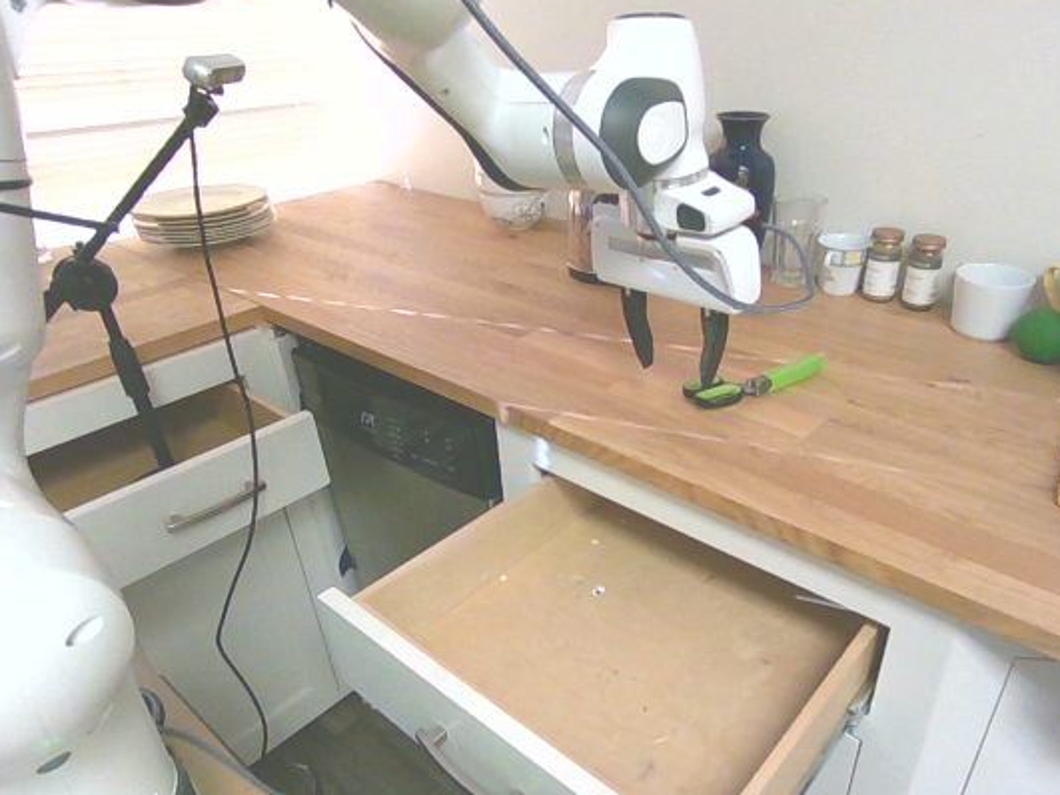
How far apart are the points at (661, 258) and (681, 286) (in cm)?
3.4
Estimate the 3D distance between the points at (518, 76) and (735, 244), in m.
0.236
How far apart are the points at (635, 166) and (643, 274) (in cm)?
18.2
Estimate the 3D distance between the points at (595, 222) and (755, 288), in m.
0.191
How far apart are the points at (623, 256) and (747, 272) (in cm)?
14.7
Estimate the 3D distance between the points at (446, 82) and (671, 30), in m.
0.194
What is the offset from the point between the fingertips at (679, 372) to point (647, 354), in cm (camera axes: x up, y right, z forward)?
2.2, -3.5, 1.4
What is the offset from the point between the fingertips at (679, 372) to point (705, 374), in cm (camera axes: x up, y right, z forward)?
-0.7, 2.3, -4.4
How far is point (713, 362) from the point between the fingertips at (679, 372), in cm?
5.9
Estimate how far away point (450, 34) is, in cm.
47.3
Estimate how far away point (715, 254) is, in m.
0.705
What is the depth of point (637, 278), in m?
0.796
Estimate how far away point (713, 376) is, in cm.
81.1
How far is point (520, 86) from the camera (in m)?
0.638
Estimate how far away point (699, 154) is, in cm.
69.8
